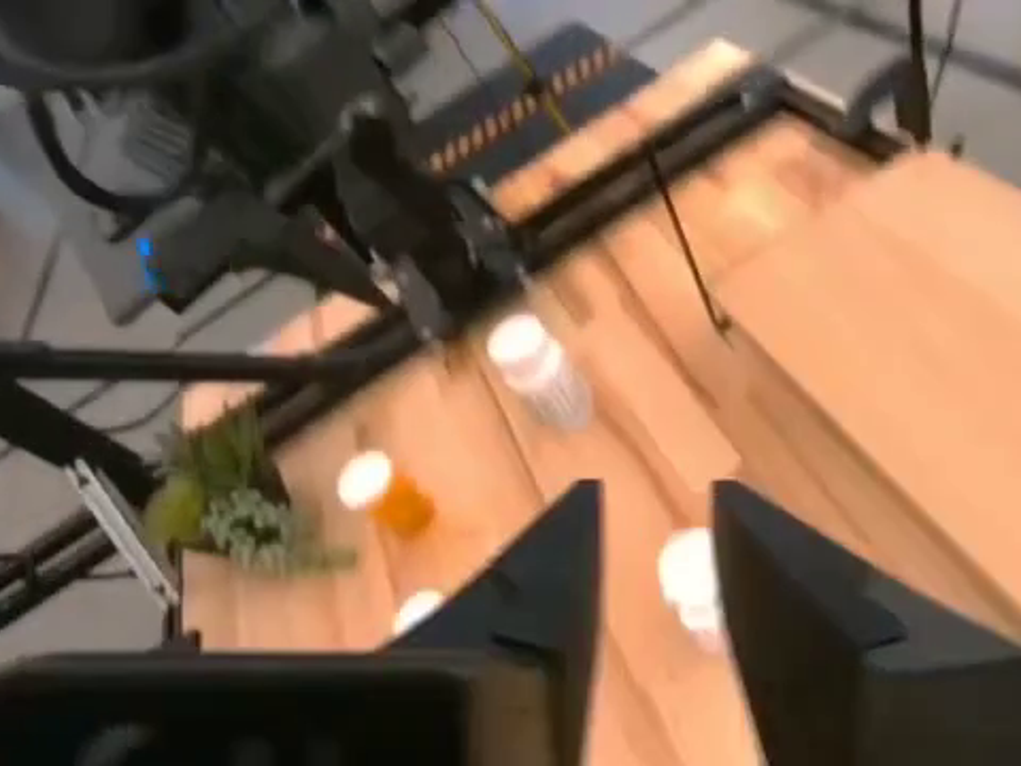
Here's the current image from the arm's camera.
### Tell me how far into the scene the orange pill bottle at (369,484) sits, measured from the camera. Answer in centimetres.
51.6 centimetres

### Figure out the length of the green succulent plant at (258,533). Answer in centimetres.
11.7 centimetres

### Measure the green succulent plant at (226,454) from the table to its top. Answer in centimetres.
7.0 centimetres

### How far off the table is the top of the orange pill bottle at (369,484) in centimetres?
3.2 centimetres

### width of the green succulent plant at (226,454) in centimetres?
5.4 centimetres

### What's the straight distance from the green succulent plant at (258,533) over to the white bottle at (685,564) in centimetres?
38.9 centimetres

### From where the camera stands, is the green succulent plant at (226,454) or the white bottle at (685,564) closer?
the white bottle

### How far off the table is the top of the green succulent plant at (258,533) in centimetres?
3.4 centimetres

